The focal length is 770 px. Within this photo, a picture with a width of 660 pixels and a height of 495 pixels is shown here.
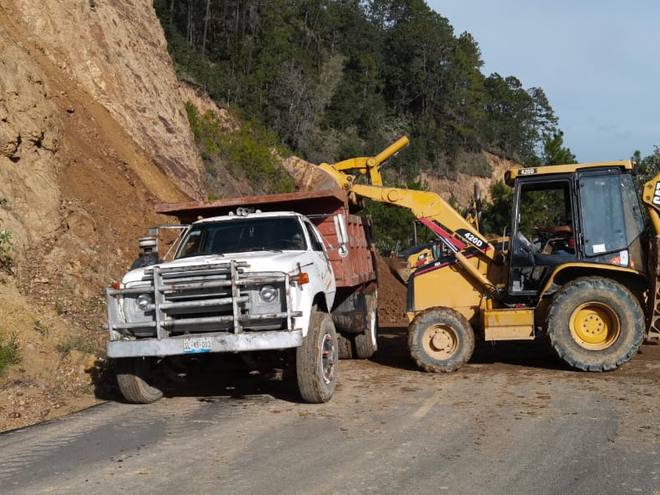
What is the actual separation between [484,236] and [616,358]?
2.61 metres

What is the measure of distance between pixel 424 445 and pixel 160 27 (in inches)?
884

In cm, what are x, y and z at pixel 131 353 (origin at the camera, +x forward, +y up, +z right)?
(806, -111, -208)

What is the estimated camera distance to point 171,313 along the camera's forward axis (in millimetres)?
8300

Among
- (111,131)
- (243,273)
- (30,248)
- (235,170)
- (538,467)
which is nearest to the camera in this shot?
(538,467)

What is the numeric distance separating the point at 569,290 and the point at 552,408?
260cm

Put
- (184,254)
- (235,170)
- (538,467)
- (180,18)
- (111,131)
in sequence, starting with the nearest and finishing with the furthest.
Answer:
(538,467) → (184,254) → (111,131) → (235,170) → (180,18)

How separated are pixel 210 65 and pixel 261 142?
32.5ft

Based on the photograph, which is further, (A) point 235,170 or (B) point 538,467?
(A) point 235,170

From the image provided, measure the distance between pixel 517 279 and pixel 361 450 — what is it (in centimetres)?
518

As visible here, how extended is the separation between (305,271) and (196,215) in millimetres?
3396

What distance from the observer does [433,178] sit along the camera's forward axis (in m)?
57.8

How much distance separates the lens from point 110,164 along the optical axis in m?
17.4

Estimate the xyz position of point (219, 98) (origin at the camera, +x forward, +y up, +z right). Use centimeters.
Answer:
(3923, 759, -564)

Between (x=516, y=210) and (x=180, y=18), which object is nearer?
(x=516, y=210)

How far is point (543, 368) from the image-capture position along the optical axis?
11.1 metres

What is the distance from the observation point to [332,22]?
205 feet

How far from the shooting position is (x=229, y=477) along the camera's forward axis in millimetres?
5779

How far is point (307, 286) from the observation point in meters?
8.50

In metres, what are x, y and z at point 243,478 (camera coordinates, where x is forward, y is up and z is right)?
(5.76, -1.73, -0.65)

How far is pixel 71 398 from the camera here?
30.8ft

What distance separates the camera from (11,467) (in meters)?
6.23
